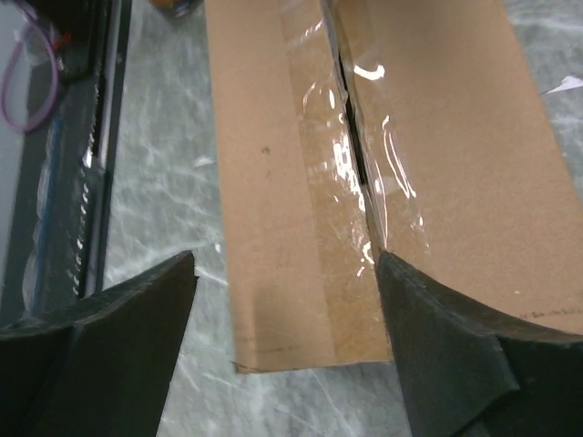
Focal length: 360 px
the spot at pixel 73,188 distance to camera:
404mm
closer: the spot at pixel 149,208 or the spot at pixel 223,22:
The spot at pixel 223,22
the spot at pixel 450,46/the spot at pixel 175,158 closer to camera:
The spot at pixel 450,46
the spot at pixel 417,222 distance from lens:
160mm
the spot at pixel 434,126 depth estimate:
167mm
the spot at pixel 450,46 → the spot at pixel 149,208 length:
300mm
dist the spot at pixel 175,158 to the spot at pixel 417,222:
274mm
